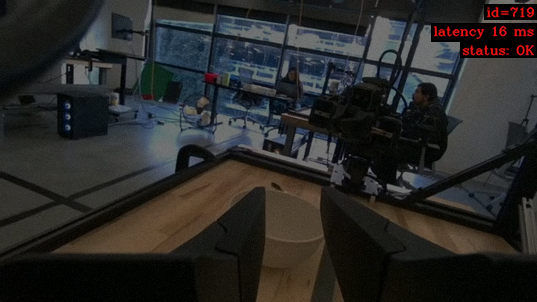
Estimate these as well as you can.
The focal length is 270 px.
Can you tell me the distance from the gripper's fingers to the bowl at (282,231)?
36.2 centimetres
